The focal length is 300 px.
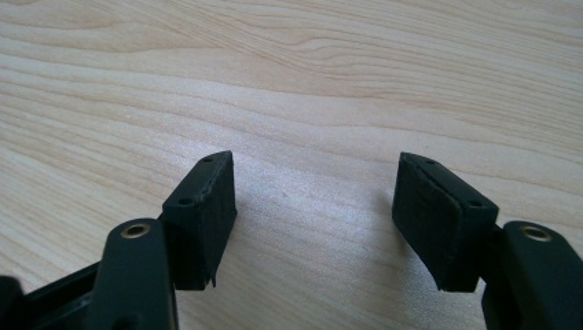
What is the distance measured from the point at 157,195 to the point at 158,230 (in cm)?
5.2

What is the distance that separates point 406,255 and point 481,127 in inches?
2.70

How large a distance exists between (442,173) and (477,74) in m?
0.093

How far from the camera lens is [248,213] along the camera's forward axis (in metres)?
0.108

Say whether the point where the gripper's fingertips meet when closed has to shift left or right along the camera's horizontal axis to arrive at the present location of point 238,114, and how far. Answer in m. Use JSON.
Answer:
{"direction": "left", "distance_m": 0.031}

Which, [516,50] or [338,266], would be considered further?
[516,50]

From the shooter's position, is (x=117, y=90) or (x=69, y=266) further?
(x=117, y=90)

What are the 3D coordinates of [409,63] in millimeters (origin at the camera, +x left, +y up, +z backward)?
(-57, 49, -145)

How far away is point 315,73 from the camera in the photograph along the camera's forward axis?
0.141 m

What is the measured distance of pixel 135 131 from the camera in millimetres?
124

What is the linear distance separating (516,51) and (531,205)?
87mm

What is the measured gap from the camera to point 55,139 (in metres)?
0.122

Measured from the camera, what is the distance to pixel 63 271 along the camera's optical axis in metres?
0.098

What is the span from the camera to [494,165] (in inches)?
4.67

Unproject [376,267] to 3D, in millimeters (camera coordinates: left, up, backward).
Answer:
(-28, -34, -99)

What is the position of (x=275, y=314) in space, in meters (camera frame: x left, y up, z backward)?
(0.005, -0.046, -0.092)

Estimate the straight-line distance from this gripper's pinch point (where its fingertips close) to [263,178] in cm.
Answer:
2.0

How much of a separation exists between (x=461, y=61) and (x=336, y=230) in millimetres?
109

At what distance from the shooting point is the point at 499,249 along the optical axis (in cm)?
6.3

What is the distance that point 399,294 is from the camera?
9.5 cm

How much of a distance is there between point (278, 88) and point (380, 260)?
0.275ft

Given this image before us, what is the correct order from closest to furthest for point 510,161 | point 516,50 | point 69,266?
point 69,266 < point 510,161 < point 516,50

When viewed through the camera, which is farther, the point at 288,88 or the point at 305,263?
the point at 288,88

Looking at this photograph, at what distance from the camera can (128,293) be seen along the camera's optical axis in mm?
48

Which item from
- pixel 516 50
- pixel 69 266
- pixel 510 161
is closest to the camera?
pixel 69 266

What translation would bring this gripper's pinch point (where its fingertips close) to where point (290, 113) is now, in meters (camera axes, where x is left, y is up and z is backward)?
(0.009, 0.029, -0.017)

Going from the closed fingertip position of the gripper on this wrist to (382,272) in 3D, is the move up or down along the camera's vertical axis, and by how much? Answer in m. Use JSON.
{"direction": "down", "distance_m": 0.029}
